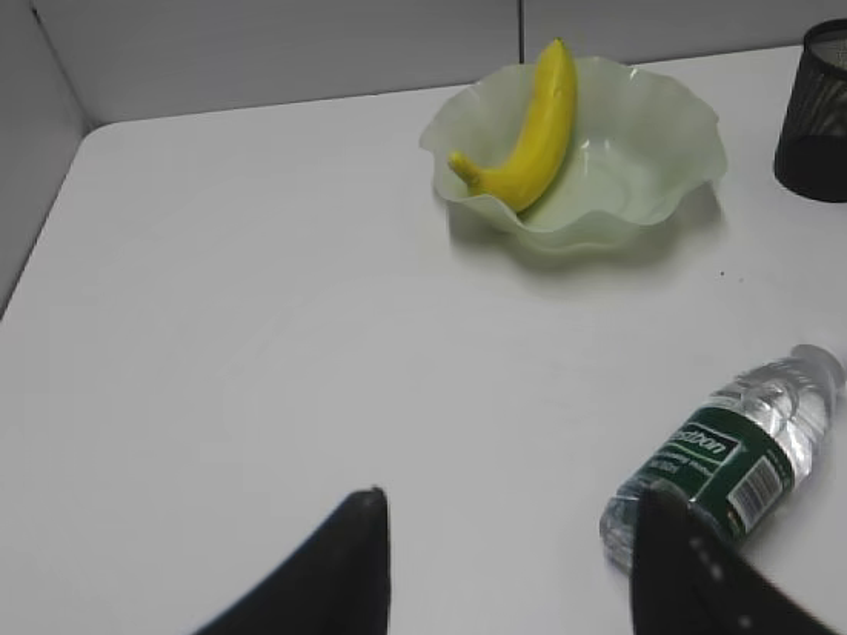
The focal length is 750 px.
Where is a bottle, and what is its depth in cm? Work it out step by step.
Pixel: (746, 446)
Opposite edges: (693, 415), (777, 498)
Size in the image = √((777 − 693)² + (498 − 415)²) = 118 px
Actual size ≈ 5.3 cm
Distance = focal length × actual size ÷ size in the image = 750 × 5.3 ÷ 118 = 33.7 cm
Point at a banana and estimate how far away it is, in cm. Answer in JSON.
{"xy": [531, 168], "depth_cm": 54.3}
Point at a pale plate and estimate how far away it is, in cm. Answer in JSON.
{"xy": [647, 145], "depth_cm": 58.6}
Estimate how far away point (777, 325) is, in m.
0.475
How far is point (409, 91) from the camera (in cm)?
69.1
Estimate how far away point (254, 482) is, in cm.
41.5
